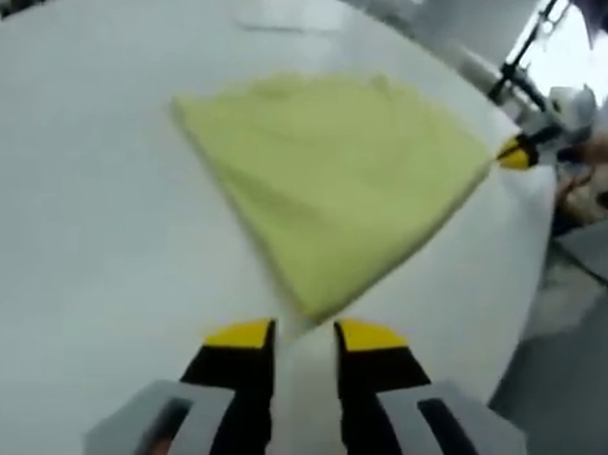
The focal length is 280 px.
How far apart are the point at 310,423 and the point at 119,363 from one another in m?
0.103

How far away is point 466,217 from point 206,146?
26.0cm

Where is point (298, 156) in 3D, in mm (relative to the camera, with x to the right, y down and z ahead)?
(-4, -56, 215)

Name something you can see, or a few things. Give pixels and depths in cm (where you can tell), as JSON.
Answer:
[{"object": "white table", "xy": [44, 225]}, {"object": "folded yellow-green garment", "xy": [331, 173], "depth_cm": 21.8}]

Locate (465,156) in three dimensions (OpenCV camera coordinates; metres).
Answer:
(0.223, -0.094, 0.326)

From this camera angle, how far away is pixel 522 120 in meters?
1.600

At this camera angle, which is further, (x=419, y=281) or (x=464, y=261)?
(x=464, y=261)

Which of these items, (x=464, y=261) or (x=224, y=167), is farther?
(x=464, y=261)

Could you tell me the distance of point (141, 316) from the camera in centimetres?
12.4

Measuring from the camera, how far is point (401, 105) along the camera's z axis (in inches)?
13.23

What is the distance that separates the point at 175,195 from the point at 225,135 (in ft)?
0.215

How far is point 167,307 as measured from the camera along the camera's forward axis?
132 mm

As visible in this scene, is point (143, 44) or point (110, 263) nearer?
point (110, 263)

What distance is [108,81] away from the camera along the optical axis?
0.212m

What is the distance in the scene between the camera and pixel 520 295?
22.1 cm

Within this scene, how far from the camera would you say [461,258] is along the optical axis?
8.71 inches

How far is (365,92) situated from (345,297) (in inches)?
10.81

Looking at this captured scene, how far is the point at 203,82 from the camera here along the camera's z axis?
0.252 metres
